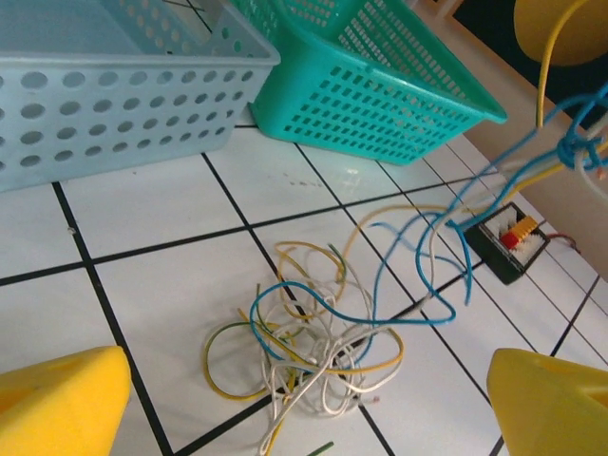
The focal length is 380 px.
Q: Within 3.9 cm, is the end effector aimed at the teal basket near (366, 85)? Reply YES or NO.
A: NO
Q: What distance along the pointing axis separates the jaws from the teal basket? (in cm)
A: 24 cm
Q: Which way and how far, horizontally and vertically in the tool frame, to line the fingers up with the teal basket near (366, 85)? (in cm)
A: right 5 cm / up 4 cm
